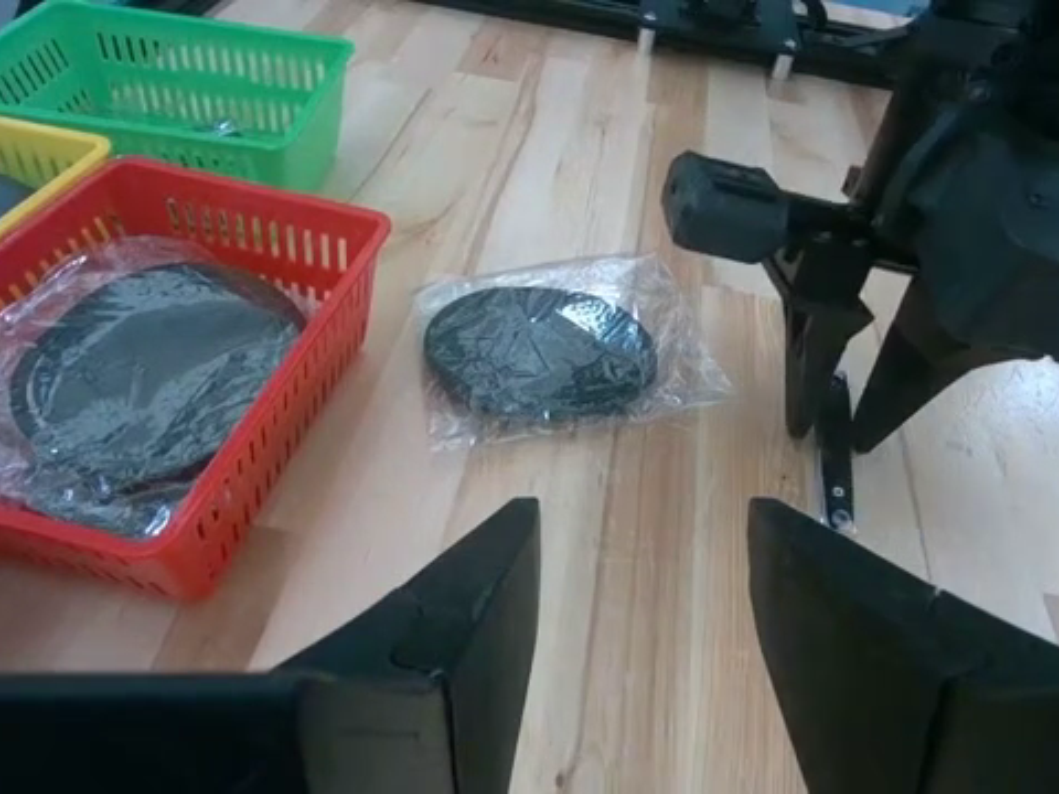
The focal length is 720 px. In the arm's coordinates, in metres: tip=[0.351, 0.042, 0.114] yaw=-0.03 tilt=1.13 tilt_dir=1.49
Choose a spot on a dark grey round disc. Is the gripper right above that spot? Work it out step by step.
Dark grey round disc: at (537, 353)
Going straight down, the gripper lands at: (579, 788)
Gap right in the image: about -0.022 m
Gap up in the image: about 0.161 m
Image right, in the arm's axes = (cos(yaw), sin(yaw)) = (cos(-0.03), sin(-0.03)) = (1.000, -0.030)
Image up, in the arm's axes = (-sin(yaw), cos(yaw)) = (0.030, 1.000)
Move = gap right * image right + gap up * image up = -0.022 * (1.000, -0.030) + 0.161 * (0.030, 1.000) = (-0.017, 0.162) m
Goal = tip + move = (0.351, 0.042) + (-0.017, 0.162) = (0.334, 0.204) m
Distance to move = sqrt((-0.017)^2 + 0.162^2) = 0.163 m
Lined up (within 0.02 m)? 0.163 >= 0.02, so no
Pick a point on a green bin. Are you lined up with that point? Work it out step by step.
Green bin: at (210, 95)
Going straight down, the gripper lands at: (579, 788)
Gap right in the image: about -0.209 m
Gap up in the image: about 0.325 m
Image right, in the arm's axes = (cos(yaw), sin(yaw)) = (cos(-0.03), sin(-0.03)) = (1.000, -0.030)
Image up, in the arm's axes = (-sin(yaw), cos(yaw)) = (0.030, 1.000)
Move = gap right * image right + gap up * image up = -0.209 * (1.000, -0.030) + 0.325 * (0.030, 1.000) = (-0.199, 0.331) m
Goal = tip + move = (0.351, 0.042) + (-0.199, 0.331) = (0.152, 0.373) m
Distance to move = sqrt((-0.199)^2 + 0.331^2) = 0.386 m
Lined up (within 0.02 m)? 0.386 >= 0.02, so no
